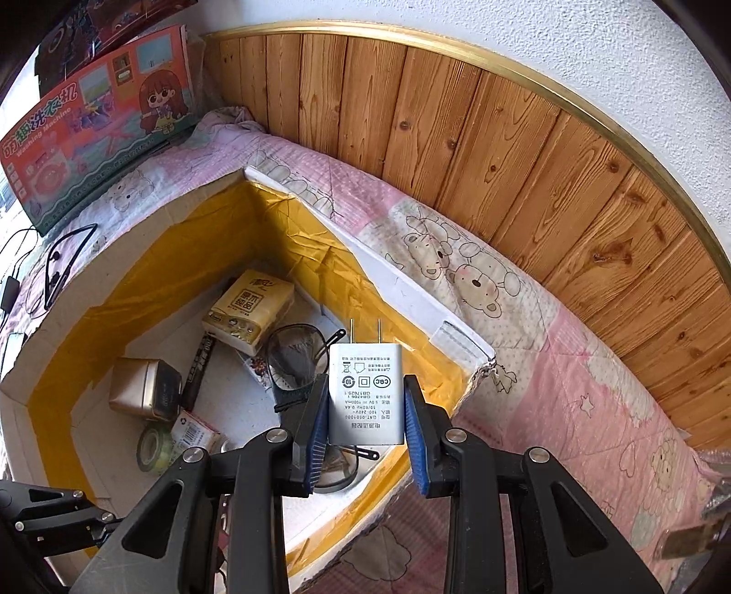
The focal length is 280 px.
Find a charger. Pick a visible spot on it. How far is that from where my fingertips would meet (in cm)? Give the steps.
Where the fingertips would meet: pixel (367, 392), depth ≈ 12.9 cm
Charger: pixel (367, 393), depth ≈ 10.4 cm
Ahead = object depth - fingertip depth = 10.4 - 12.9 = -2.5 cm
Right of the fingertips ≈ 0.0 cm
Down from the fingertips ≈ -0.7 cm
Total distance = sqrt(ahead^2 + right^2 + down^2) = sqrt((-2.5)^2 + 0.0^2 + (-0.7)^2) = 2.6 cm
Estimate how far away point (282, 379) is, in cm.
20.8
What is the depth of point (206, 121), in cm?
38.7
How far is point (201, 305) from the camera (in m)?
0.235
